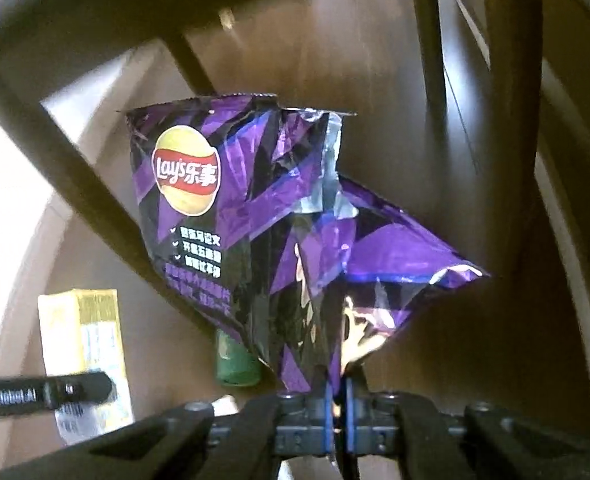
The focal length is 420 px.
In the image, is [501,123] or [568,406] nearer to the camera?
[501,123]

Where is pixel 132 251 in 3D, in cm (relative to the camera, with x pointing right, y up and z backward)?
(-15.5, -0.9, -38.4)

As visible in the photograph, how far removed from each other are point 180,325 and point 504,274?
410mm

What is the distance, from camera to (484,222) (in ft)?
1.574

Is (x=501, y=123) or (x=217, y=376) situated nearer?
(x=501, y=123)

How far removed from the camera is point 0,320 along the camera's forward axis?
60.7 centimetres

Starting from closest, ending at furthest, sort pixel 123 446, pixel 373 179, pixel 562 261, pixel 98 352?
pixel 123 446 → pixel 98 352 → pixel 562 261 → pixel 373 179

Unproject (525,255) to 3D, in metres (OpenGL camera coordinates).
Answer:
(0.263, -0.014, -0.435)

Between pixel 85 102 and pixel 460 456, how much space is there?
1.050 metres

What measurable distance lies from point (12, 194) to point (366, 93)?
0.678 meters

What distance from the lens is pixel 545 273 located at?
41.4 centimetres

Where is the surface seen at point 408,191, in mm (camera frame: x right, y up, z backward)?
(149, 66, -545)

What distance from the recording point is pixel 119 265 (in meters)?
0.657

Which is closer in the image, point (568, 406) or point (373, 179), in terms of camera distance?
point (568, 406)

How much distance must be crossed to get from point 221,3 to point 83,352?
225 mm

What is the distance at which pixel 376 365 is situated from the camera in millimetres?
422

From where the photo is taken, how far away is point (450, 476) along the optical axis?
5.6 cm

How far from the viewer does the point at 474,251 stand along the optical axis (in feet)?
1.517

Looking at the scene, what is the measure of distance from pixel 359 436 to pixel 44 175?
32.3 centimetres

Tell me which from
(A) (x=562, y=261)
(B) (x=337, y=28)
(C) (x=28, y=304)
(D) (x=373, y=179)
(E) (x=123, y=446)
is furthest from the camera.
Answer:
(B) (x=337, y=28)

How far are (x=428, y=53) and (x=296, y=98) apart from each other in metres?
0.262

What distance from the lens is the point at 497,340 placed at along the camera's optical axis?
39.5 centimetres

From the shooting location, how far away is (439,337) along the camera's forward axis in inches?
16.53
